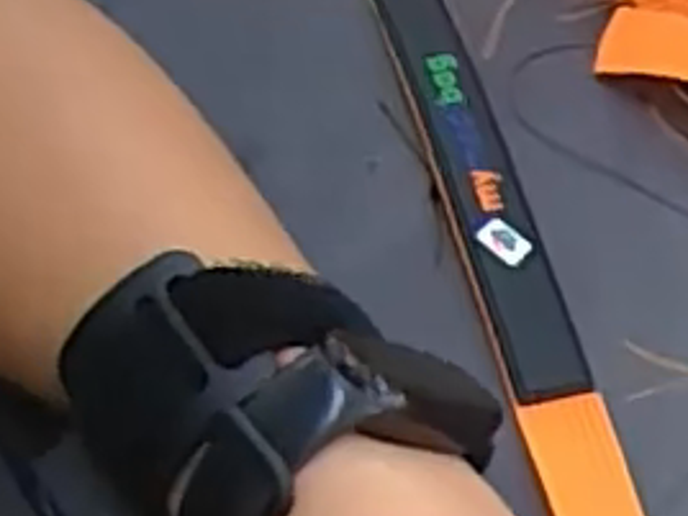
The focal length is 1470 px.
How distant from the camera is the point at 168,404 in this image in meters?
0.25

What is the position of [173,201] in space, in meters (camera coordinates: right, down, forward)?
(-0.034, -0.011, 0.299)

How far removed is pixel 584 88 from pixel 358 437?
173 mm

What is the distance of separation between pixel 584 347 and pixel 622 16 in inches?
3.91

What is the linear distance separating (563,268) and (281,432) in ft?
0.43

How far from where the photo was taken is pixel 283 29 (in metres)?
0.40

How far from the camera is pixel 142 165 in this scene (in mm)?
301

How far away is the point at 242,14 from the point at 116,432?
17.0 centimetres

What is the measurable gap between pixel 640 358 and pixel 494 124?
0.247ft

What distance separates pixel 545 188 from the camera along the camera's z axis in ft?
1.19

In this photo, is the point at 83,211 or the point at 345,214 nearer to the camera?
the point at 83,211

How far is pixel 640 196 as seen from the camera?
361 mm

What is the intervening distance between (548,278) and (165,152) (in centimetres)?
10.1

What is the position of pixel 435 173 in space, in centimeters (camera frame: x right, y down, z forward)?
(2.3, -2.1, 36.6)

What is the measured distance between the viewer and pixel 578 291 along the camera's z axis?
0.35 m

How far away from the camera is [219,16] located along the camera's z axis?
40.1 cm

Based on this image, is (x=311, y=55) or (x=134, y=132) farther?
(x=311, y=55)

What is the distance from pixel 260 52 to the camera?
1.282 feet

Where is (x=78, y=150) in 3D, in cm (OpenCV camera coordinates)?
(-5.4, -2.2, 30.2)

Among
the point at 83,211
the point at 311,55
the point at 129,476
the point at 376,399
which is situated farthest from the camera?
the point at 311,55

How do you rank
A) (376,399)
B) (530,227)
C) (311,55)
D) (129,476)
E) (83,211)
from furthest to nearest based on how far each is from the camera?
(311,55), (530,227), (83,211), (129,476), (376,399)

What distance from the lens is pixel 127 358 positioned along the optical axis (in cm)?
26.0

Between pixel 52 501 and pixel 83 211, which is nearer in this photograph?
pixel 52 501
